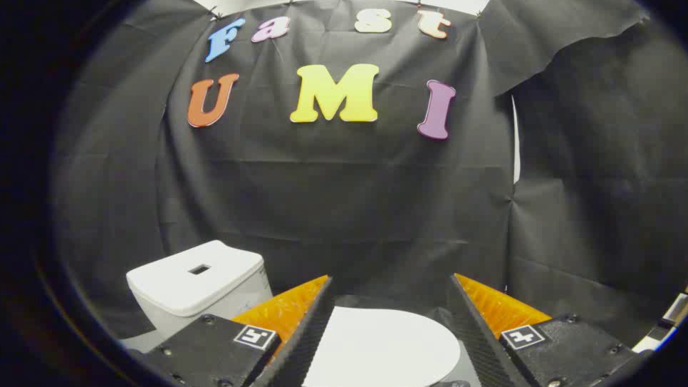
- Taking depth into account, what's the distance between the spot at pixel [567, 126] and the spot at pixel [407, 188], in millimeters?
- Around 748 millimeters
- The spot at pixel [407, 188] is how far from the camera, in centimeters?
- Around 101.1 centimeters
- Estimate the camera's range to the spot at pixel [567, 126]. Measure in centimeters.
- Around 44.0 centimeters
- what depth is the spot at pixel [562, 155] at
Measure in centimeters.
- Around 49.7 centimeters
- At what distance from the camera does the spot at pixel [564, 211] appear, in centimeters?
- Around 49.7 centimeters
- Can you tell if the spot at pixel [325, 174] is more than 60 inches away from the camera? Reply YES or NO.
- NO
